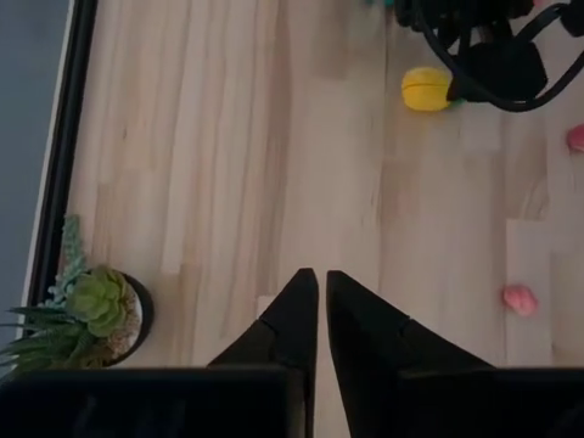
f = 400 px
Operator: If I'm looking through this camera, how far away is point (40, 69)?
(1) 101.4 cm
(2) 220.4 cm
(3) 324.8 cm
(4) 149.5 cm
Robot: 4
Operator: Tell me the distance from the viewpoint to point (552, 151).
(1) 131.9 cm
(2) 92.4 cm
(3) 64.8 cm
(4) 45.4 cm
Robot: 4
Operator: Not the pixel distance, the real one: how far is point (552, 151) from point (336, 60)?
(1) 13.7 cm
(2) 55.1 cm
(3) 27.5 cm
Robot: 3
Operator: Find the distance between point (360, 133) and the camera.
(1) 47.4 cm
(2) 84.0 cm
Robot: 1
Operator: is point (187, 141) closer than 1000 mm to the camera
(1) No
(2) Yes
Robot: 2
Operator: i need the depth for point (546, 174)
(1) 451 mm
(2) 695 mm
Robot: 1
